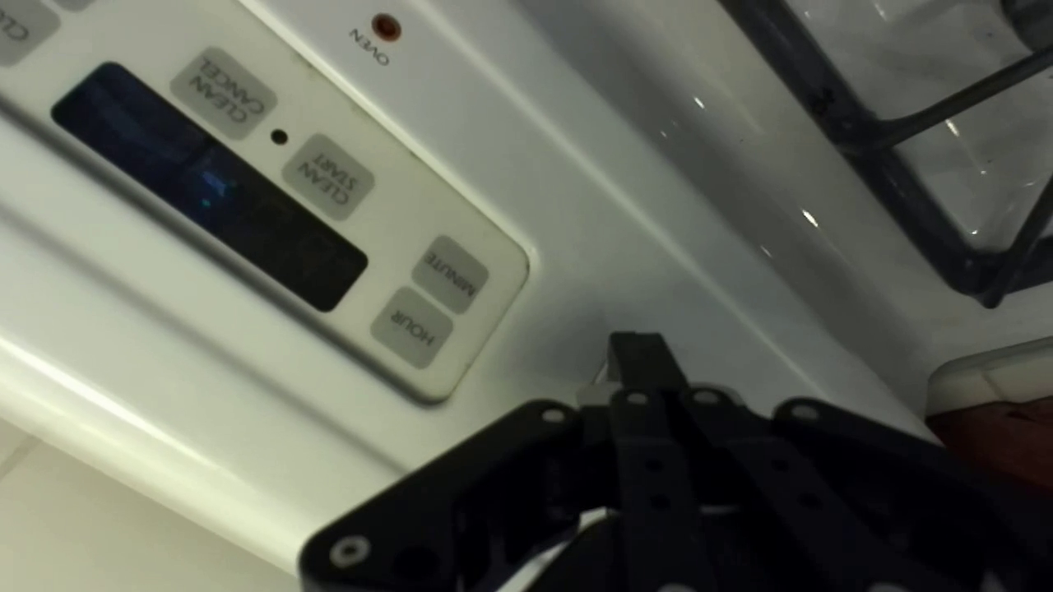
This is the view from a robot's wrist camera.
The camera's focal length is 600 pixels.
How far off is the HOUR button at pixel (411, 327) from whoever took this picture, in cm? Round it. From the viewpoint of this photo, the HOUR button at pixel (411, 327) is 16 centimetres away.
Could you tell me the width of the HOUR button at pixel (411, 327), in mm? Edge to edge, the HOUR button at pixel (411, 327) spans 18 millimetres.
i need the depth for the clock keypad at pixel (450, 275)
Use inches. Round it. The range from the camera to the clock keypad at pixel (450, 275) is 7 inches.
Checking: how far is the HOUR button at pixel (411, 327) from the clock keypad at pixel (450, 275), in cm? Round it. Going straight from the HOUR button at pixel (411, 327) to the clock keypad at pixel (450, 275) covers 2 centimetres.
